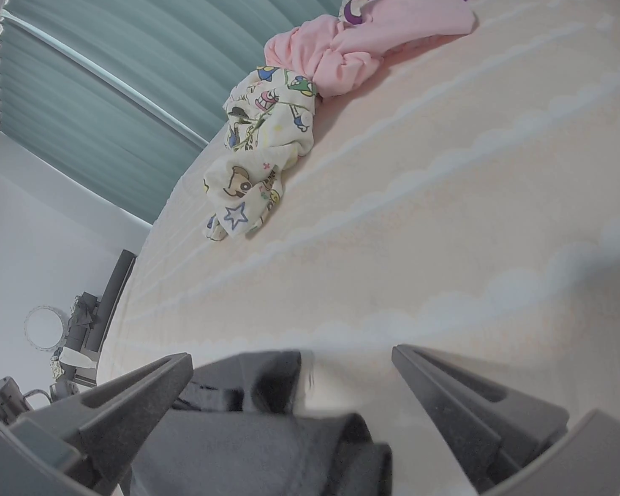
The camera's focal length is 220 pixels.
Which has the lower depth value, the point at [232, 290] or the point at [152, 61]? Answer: point at [232, 290]
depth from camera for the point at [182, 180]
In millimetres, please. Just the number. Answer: 1224
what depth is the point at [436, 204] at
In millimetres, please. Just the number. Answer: 108
